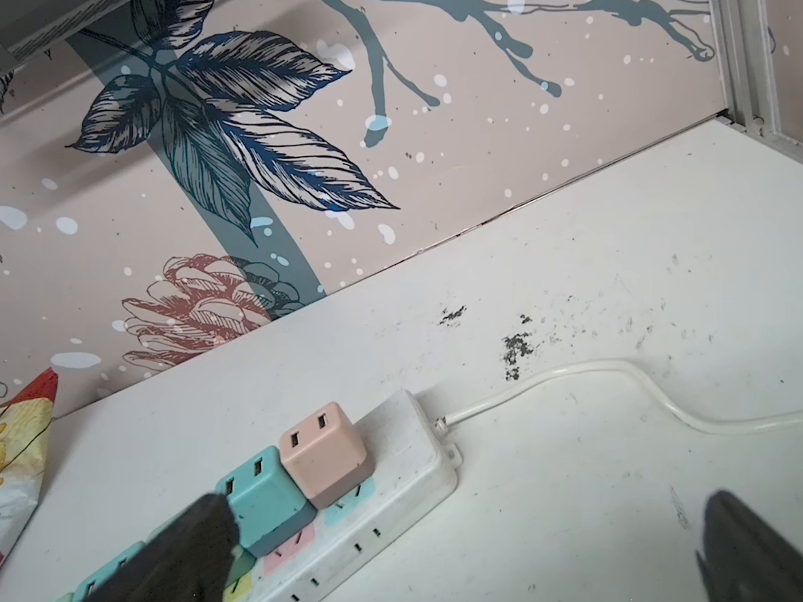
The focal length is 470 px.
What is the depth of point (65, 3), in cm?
34.7
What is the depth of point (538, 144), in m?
0.581
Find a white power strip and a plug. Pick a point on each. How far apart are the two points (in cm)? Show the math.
White power strip: at (293, 577), depth ~ 26.9 cm
Plug: at (325, 457), depth ~ 28.2 cm
Offset across the image ~ 6.1 cm
Depth offset = 28.2 - 26.9 = 1.3 cm
Straight-line distance = sqrt(offset across the image**2 + depth offset**2) = sqrt(6.1**2 + 1.3**2) = 6.2 cm
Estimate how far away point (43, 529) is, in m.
0.460
